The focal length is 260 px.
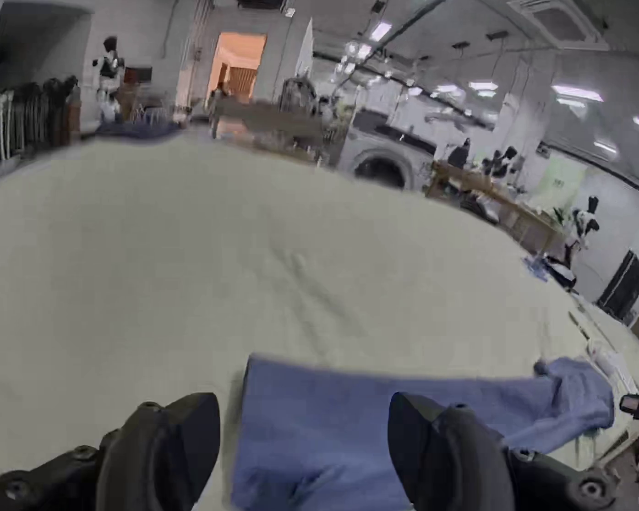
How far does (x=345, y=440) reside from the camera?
0.19 m

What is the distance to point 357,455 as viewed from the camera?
18.2cm

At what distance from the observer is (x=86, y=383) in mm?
149

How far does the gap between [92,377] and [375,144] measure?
1.70 m

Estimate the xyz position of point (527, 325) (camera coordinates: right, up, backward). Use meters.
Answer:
(0.492, -0.151, -0.476)

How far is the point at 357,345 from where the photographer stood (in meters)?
0.30

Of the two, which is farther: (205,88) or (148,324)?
(205,88)

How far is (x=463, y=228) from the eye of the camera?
3.208 ft

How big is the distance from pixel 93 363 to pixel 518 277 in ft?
3.43

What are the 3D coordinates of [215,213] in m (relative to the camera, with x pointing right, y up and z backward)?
(-0.192, 0.081, -0.456)

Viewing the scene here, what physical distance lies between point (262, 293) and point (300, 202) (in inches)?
14.08

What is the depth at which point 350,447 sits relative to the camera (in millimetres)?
188

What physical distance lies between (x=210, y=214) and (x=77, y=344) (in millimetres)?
318

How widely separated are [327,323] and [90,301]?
0.29m

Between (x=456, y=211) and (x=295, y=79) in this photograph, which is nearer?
(x=456, y=211)

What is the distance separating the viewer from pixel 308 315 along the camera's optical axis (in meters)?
0.32

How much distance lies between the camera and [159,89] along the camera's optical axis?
440.1 cm

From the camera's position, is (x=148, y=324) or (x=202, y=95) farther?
(x=202, y=95)

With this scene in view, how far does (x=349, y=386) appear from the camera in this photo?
239mm

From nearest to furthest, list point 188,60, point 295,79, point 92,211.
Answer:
point 92,211 → point 295,79 → point 188,60

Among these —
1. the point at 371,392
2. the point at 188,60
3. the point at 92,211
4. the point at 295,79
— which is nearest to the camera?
the point at 371,392

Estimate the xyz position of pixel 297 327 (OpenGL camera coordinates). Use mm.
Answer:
(-26, -84, -296)

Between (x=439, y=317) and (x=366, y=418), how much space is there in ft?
0.82
